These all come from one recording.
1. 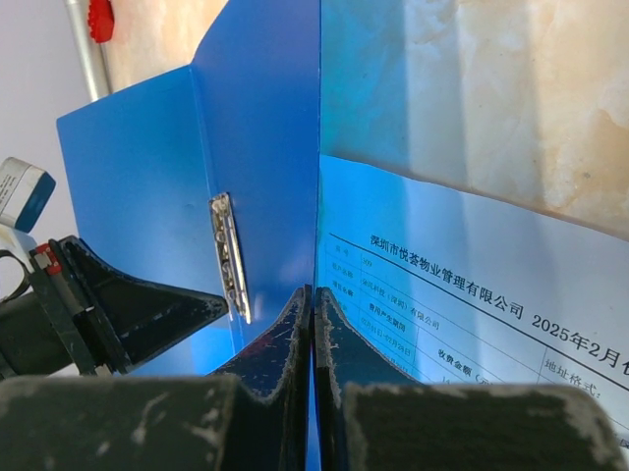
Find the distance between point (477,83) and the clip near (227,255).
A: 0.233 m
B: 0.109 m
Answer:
A
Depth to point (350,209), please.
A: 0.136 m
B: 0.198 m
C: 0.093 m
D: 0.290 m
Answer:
B
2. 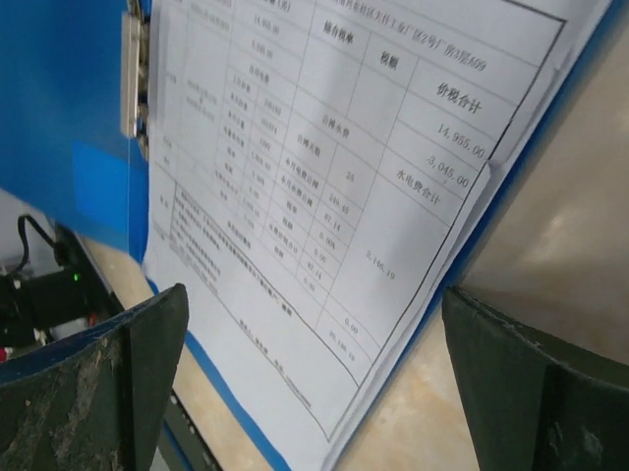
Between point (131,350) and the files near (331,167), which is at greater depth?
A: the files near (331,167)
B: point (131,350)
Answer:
A
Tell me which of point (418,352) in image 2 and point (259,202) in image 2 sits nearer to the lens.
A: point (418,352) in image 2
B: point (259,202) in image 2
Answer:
A
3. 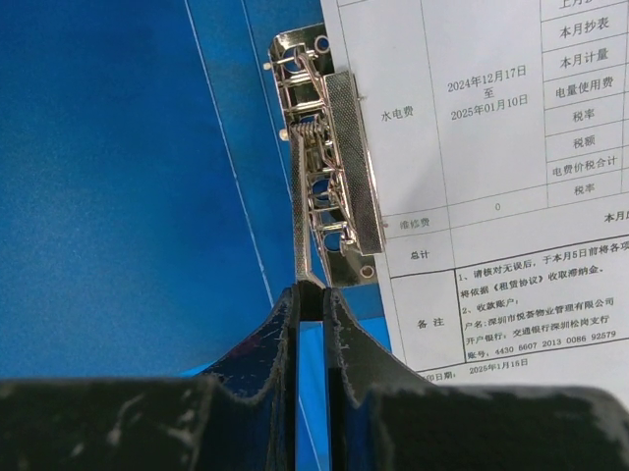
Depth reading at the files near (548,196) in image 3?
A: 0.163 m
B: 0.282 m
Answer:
A
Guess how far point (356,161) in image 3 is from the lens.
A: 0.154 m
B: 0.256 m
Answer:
A
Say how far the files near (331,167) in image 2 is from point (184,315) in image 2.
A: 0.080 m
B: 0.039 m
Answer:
A
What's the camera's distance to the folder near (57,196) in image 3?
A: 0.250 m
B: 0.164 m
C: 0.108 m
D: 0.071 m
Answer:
B
